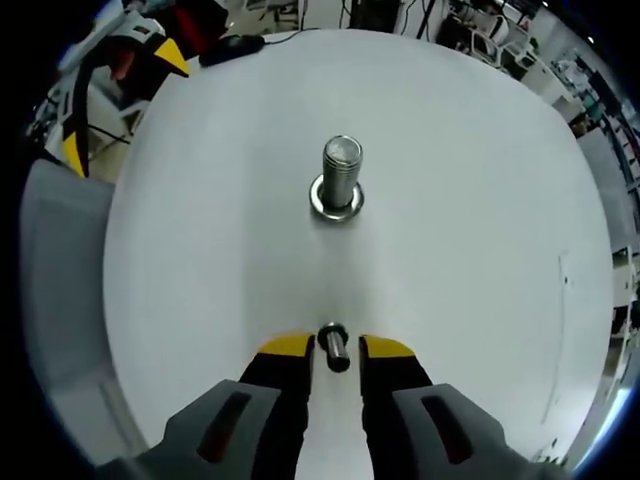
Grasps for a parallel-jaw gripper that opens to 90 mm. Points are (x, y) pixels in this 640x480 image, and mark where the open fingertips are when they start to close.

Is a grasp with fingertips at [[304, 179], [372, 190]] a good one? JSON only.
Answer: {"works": true}

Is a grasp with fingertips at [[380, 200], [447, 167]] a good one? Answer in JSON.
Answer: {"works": false, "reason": "misses"}

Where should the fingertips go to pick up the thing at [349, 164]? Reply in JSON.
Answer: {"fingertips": [[290, 201], [381, 163]]}

